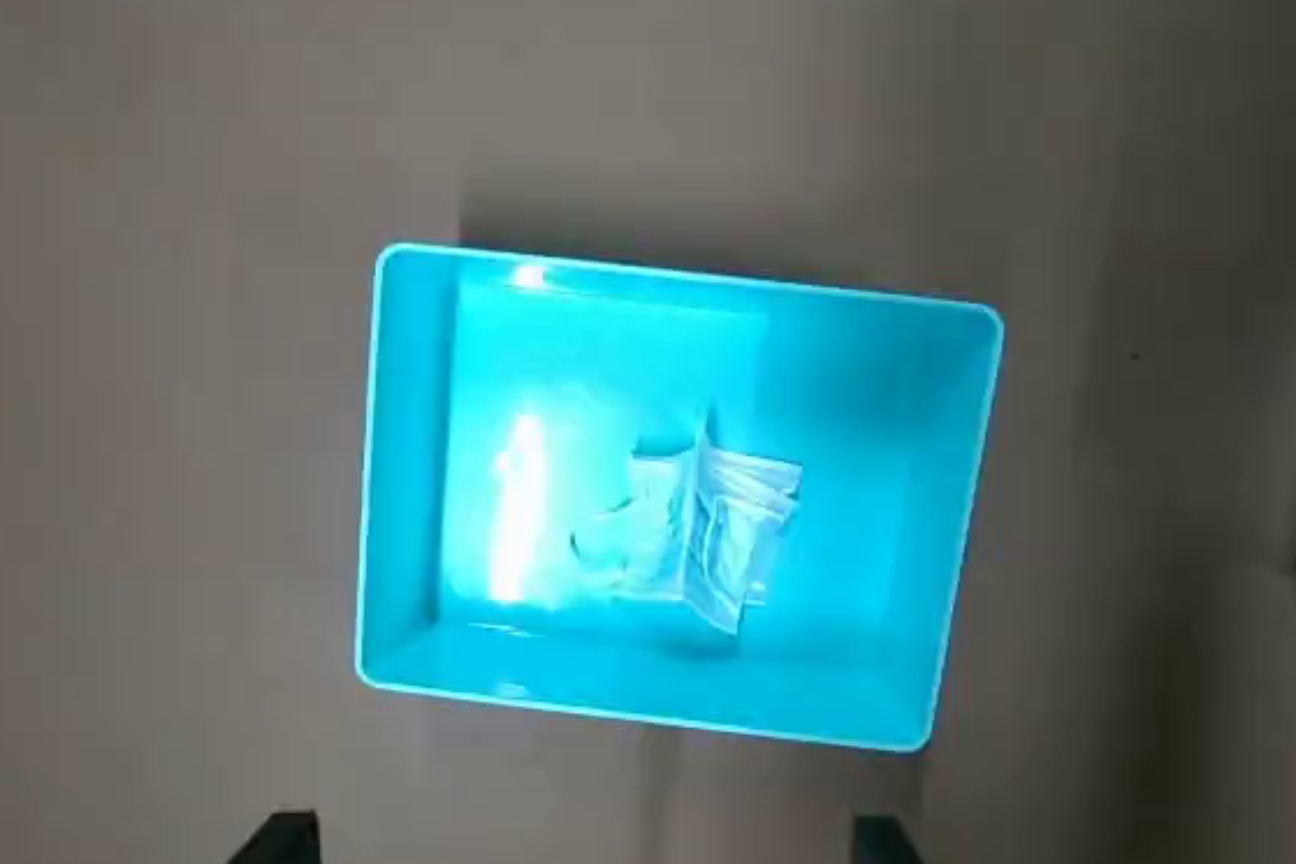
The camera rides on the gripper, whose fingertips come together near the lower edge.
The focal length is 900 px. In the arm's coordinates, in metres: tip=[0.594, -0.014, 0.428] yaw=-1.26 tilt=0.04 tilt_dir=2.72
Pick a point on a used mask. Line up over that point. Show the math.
Used mask: pixel (694, 538)
Going straight down, the gripper lands at: (657, 511)
Gap right in the image ≈ 0.024 m
Gap up in the image ≈ -0.017 m
Image right, in the arm's axes = (cos(yaw), sin(yaw)) = (cos(-1.26), sin(-1.26)) = (0.306, -0.952)
Image up, in the arm's axes = (-sin(yaw), cos(yaw)) = (0.952, 0.306)
Move = gap right · image right + gap up · image up = 0.024 · (0.306, -0.952) + (-0.017) · (0.952, 0.306) = (-0.009, -0.028) m
New position = tip + move = (0.594, -0.014) + (-0.009, -0.028) = (0.585, -0.042) m
Distance to move = √((-0.009)² + (-0.028)²) = 0.029 m
Lined up to begin with (within 0.02 m)? 0.029 ≥ 0.02, so no
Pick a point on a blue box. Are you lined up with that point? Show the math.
Blue box: pixel (636, 691)
Going straight down, the gripper lands at: (657, 511)
Gap right in the image ≈ -0.011 m
Gap up in the image ≈ -0.098 m
Image right, in the arm's axes = (cos(yaw), sin(yaw)) = (cos(-1.26), sin(-1.26)) = (0.306, -0.952)
Image up, in the arm's axes = (-sin(yaw), cos(yaw)) = (0.952, 0.306)
Move = gap right · image right + gap up · image up = -0.011 · (0.306, -0.952) + (-0.098) · (0.952, 0.306) = (-0.097, -0.020) m
New position = tip + move = (0.594, -0.014) + (-0.097, -0.020) = (0.497, -0.034) m
Distance to move = √((-0.097)² + (-0.020)²) = 0.099 m
Lined up (within 0.02 m)? 0.099 ≥ 0.02, so no
